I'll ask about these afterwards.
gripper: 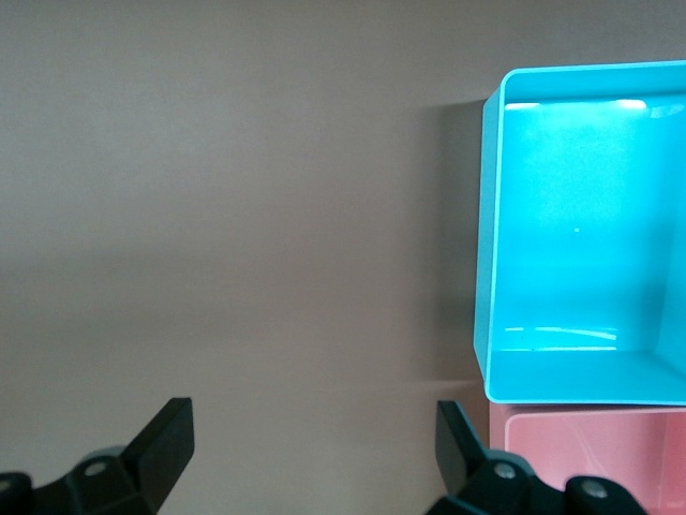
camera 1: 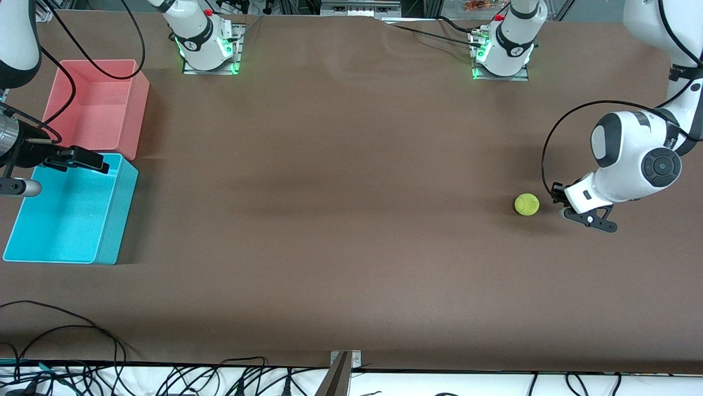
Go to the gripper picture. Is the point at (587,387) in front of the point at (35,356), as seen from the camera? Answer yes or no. Yes
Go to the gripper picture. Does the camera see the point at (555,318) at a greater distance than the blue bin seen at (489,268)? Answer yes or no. Yes
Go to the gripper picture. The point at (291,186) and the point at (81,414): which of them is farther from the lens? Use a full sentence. From the camera's viewpoint, the farther of the point at (291,186) and the point at (81,414) is the point at (81,414).
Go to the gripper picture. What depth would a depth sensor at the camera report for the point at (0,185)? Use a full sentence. The scene depth at the point at (0,185) is 19.8 inches.
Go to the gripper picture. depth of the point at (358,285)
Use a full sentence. The z-distance from the camera to the point at (358,285) is 19.8 inches.
